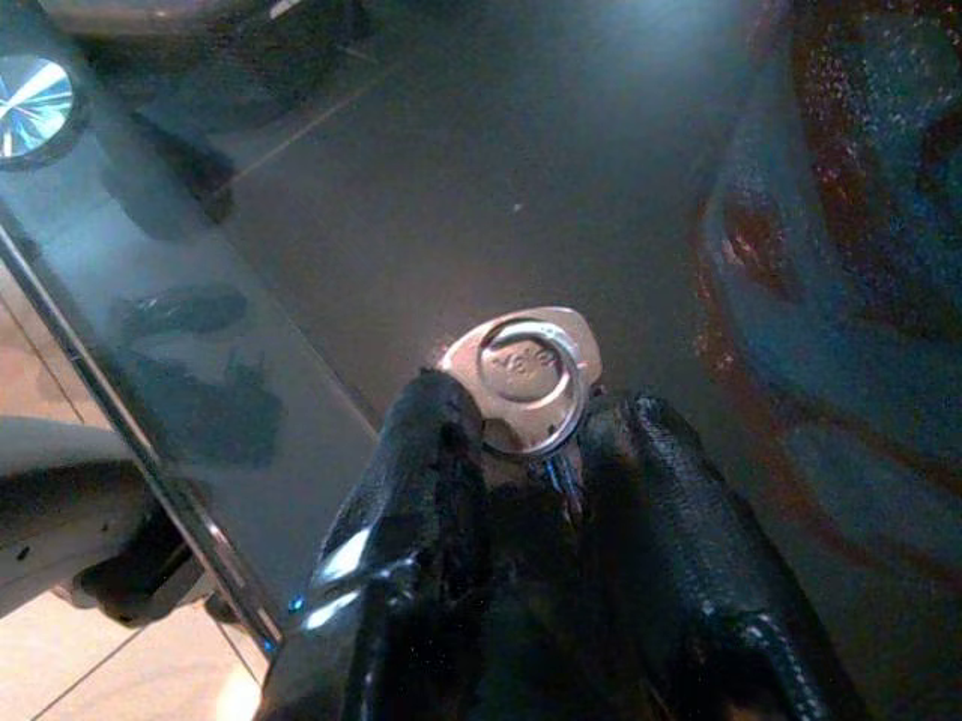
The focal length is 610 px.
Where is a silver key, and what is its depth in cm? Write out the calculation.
Pixel: (529, 364)
Endpoints: (495, 318), (569, 435)
Size in pixels = √((569 - 495)² + (435 - 318)²) = 138 px
Actual size ≈ 2.4 cm
Depth = focal length × actual size / size in pixels = 610 × 2.4 / 138 = 10.6 cm
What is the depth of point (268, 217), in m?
0.164
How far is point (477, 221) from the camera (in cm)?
15.1
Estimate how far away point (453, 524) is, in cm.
6.7
